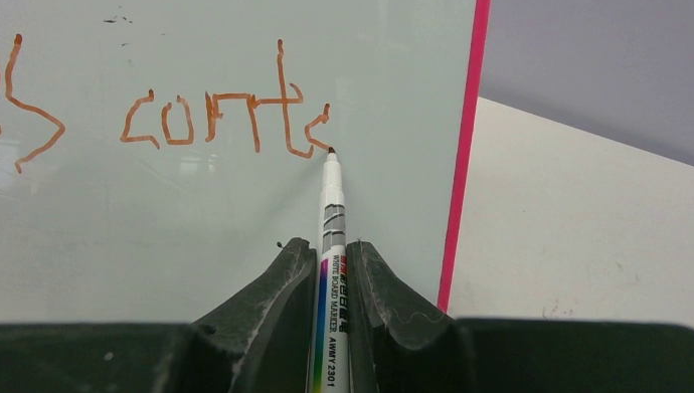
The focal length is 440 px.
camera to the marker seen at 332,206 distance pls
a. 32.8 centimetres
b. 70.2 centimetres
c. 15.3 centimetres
c
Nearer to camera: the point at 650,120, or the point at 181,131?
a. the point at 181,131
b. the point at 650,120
a
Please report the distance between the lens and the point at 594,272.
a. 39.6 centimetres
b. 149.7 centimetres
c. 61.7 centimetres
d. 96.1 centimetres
a
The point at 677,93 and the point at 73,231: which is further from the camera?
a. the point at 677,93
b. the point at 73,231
a
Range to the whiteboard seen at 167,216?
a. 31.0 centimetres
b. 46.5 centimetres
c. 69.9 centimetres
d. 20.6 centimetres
d
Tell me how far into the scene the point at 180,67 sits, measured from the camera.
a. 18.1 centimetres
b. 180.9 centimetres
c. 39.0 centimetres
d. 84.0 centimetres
a
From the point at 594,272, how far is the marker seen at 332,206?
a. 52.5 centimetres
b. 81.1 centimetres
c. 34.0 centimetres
c
